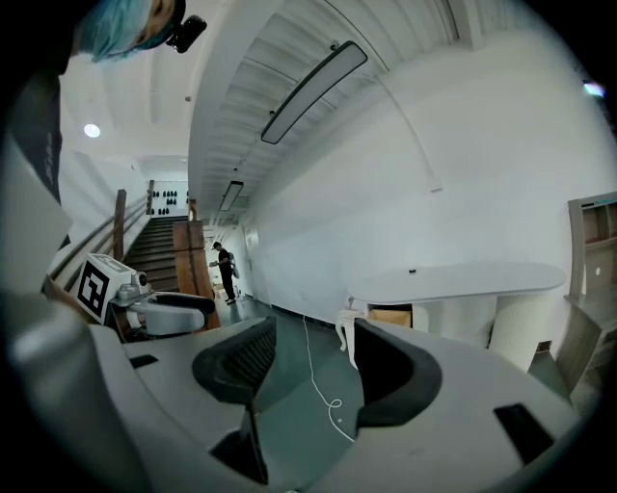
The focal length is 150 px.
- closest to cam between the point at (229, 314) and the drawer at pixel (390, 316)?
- the drawer at pixel (390, 316)
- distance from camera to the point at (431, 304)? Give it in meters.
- 0.643 m
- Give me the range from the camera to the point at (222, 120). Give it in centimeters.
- 118.9 cm
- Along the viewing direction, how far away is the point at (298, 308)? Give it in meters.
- 2.152 m
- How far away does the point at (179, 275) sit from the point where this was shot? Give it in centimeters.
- 56.6 cm
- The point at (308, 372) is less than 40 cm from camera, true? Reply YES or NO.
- NO
